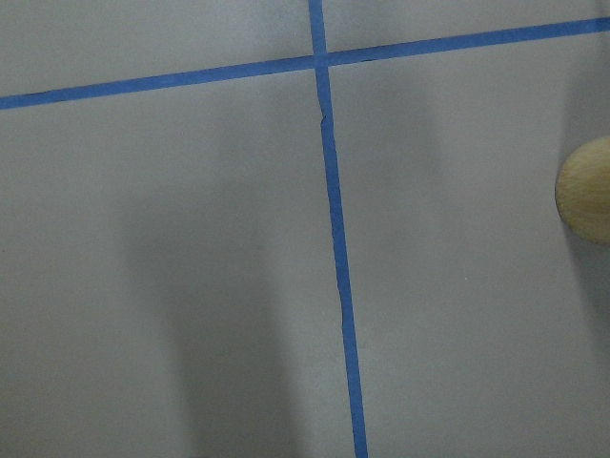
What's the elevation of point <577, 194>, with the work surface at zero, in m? Its height is 0.032 metres.
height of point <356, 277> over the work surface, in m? It's 0.000 metres up.
